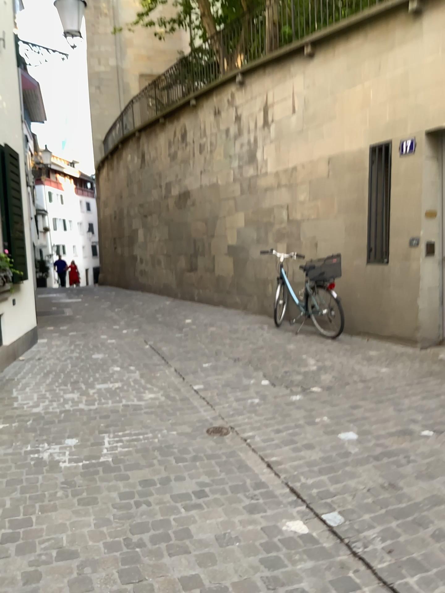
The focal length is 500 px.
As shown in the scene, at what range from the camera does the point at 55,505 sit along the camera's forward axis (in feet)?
8.20

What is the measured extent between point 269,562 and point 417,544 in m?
0.66

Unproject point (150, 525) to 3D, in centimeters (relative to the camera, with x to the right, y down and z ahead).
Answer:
(-33, 111, 234)

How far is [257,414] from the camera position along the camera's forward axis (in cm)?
395

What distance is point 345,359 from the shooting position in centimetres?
498

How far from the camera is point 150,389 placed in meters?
4.59

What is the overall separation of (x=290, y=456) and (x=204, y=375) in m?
1.91

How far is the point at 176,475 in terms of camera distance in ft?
9.44

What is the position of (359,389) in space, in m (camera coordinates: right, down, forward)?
(1.16, 0.83, 4.18)

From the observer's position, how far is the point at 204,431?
3621mm

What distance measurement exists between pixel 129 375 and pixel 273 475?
93.9 inches

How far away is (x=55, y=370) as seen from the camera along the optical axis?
4965 millimetres

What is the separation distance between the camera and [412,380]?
4262 millimetres

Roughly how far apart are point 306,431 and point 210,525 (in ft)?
4.46

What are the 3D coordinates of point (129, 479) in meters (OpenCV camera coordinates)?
(-0.52, 1.07, 2.80)

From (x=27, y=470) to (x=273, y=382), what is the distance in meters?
2.34

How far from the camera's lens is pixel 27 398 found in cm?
416

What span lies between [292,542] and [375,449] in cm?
116
